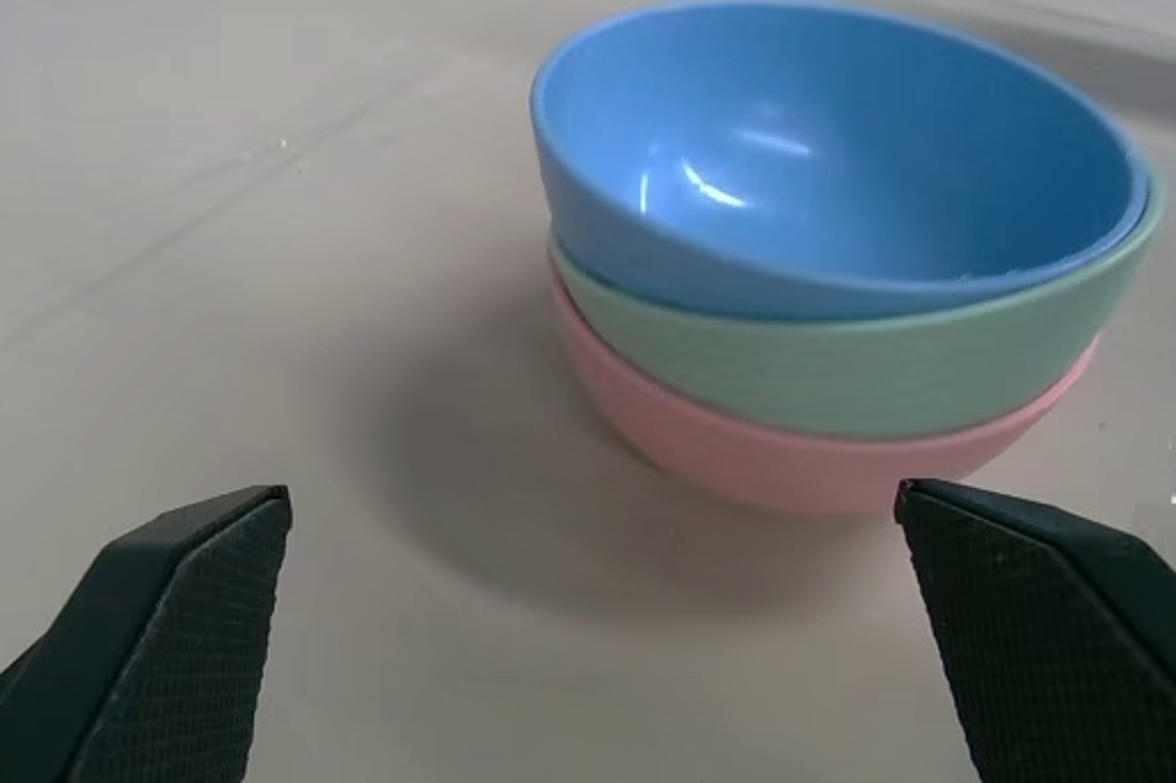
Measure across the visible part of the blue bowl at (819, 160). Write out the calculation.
Actual span ≈ 13.3 cm
Endpoints: (541, 160), (1140, 160)
Apparent span = 1140 − 541 = 599 px
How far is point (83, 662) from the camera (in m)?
0.064
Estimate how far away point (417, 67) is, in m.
0.425
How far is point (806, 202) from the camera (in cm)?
26.1
